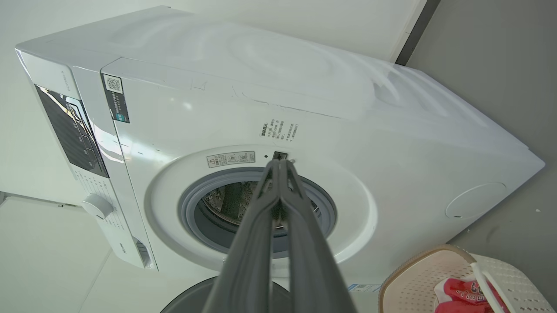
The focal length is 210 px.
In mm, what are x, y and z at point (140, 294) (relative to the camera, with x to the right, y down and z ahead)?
(-559, 580, 856)

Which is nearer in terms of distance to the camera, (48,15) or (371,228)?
(371,228)

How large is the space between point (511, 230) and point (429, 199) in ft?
0.637

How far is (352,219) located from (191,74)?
424 millimetres

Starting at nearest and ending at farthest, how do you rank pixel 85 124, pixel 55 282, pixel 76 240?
pixel 85 124
pixel 55 282
pixel 76 240

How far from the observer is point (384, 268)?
0.596m

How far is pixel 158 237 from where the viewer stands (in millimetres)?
502

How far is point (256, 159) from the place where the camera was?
1.197 feet

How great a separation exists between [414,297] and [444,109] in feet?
1.538

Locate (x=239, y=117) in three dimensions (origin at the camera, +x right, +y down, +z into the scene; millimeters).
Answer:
(-51, -49, 291)

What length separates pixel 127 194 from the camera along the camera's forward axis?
0.402 meters

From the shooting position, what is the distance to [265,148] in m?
0.348

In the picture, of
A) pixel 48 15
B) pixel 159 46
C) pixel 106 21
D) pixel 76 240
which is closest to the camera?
pixel 159 46

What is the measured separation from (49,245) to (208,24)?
125.2 centimetres

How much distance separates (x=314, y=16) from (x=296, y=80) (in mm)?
517

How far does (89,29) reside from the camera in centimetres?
34.1

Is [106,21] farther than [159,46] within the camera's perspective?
Yes

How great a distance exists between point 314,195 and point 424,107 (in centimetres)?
28.4

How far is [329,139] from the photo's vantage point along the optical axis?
313mm

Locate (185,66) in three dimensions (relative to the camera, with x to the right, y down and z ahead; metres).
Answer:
(-0.131, -0.126, 0.307)

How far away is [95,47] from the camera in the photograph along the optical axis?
0.292 m

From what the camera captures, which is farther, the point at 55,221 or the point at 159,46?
the point at 55,221

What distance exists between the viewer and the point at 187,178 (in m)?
0.393
